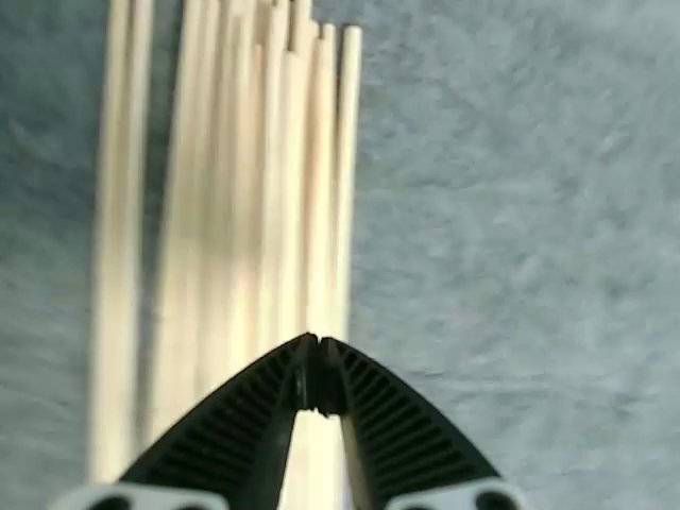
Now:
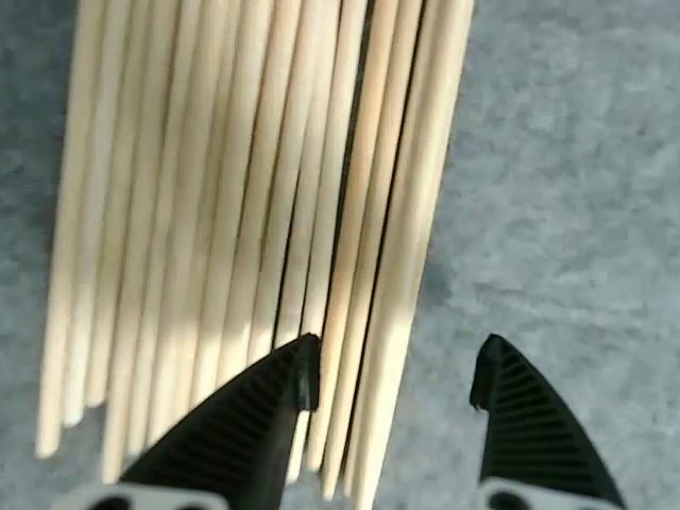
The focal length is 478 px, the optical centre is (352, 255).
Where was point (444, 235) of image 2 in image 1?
[381, 340]
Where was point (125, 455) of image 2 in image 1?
out of view
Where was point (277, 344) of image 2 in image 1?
hidden
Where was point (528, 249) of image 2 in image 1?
[445, 341]
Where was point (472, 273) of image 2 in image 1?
[406, 365]
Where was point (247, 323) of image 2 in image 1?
hidden
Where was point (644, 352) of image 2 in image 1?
[550, 407]
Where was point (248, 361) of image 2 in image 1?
hidden
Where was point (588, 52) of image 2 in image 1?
[460, 201]
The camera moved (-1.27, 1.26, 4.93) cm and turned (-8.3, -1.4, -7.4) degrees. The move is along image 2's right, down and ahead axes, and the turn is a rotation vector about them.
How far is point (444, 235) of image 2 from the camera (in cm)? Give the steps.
Same point in image 1: (381, 340)
Lens distortion: small
Corrected for the turn = (381, 340) rotated by (8.3, 1.4, 7.4) degrees = (386, 274)
Shift in x = 386 - 444 = -58 px
Pixels from centre = 386 - 352 = 34 px
Depth = (focal length * move right - pixels from centre * move ahead) / shift = (478 * (-1.27) - 34 * 4.93) / (-58) = (-607.06 - 167.62) / (-58) = -774.68 / (-58) = 13.4 cm
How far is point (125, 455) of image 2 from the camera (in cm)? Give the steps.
Same point in image 1: out of view, so can't triangulate
Depth by eye ~ 13.2 cm
